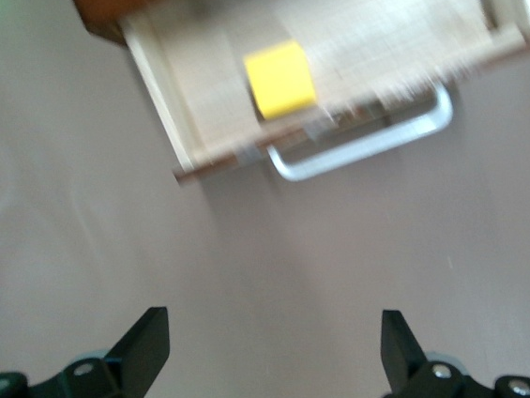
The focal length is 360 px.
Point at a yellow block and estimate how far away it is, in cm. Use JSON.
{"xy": [278, 71], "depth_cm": 30.0}
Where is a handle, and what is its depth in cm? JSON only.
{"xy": [414, 129], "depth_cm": 35.5}
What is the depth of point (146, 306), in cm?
53.7
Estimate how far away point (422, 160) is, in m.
0.47
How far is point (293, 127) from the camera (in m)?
0.31
